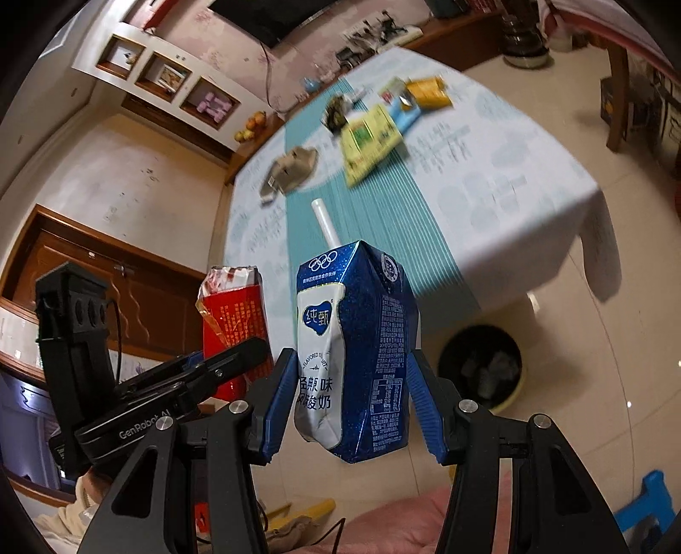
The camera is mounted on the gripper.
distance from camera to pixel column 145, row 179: 2.14 meters
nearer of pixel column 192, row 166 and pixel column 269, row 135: pixel column 269, row 135
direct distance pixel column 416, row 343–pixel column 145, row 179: 3.40 meters
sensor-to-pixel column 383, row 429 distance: 0.11 meters
